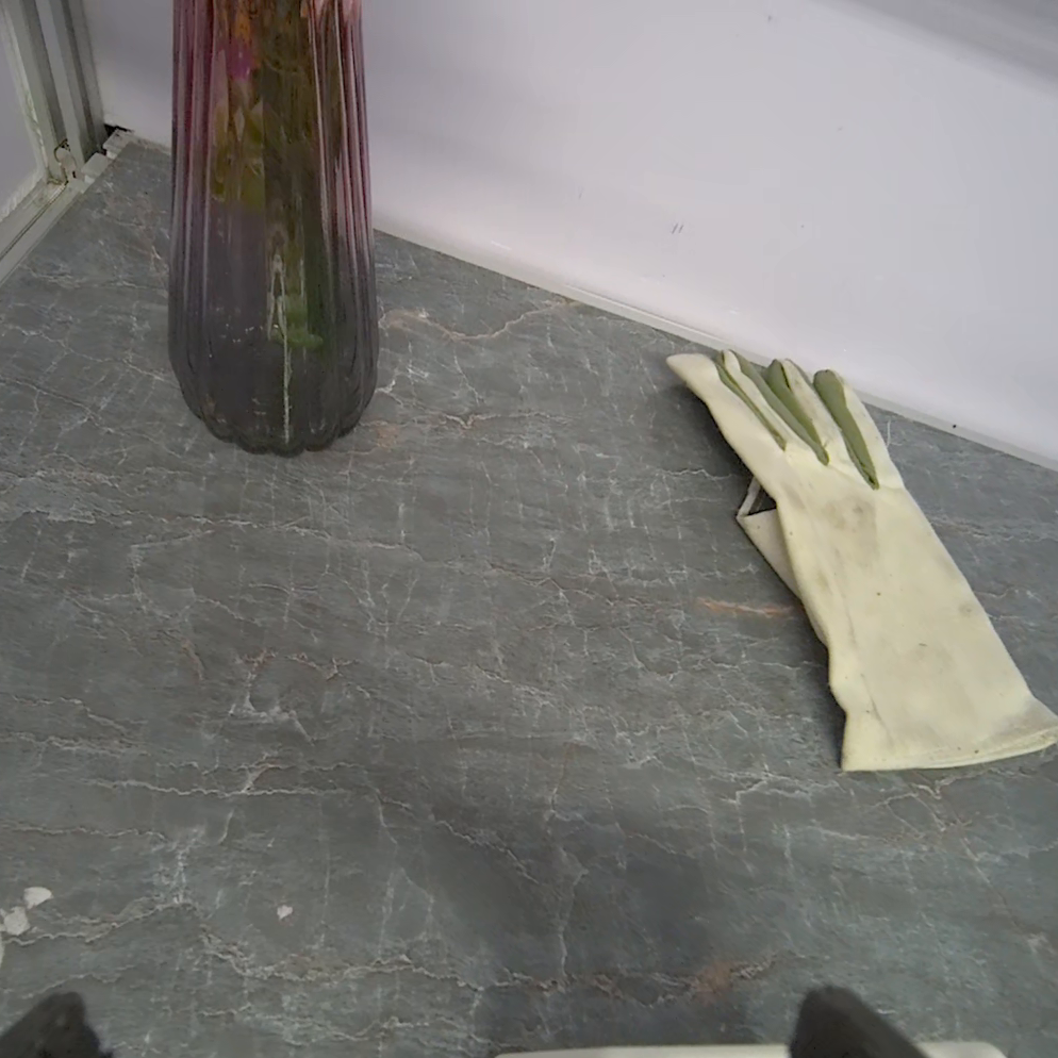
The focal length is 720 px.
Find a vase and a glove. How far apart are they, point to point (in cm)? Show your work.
Vase: pixel (269, 273), depth ≈ 30.0 cm
Glove: pixel (929, 689), depth ≈ 36.3 cm
Difference in the image plane ≈ 36.1 cm
Depth difference = 36.3 - 30.0 = 6.3 cm
Total distance = √(difference in the image plane² + depth difference²) = √(36.1² + 6.3²) = 36.6 cm
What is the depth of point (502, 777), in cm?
30.7
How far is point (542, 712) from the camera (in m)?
0.324
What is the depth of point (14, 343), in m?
0.370
